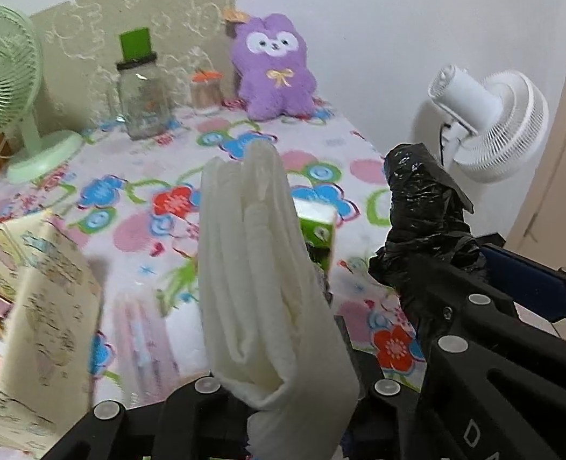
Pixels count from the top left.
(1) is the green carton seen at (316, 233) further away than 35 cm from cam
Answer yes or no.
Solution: No
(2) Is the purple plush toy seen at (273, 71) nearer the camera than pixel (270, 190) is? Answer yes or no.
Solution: No
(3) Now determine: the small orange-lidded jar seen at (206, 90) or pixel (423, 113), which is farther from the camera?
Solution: pixel (423, 113)
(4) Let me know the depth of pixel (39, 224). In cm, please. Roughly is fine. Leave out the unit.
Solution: 20
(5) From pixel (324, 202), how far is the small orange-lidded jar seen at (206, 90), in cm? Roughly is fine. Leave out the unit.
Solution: 34
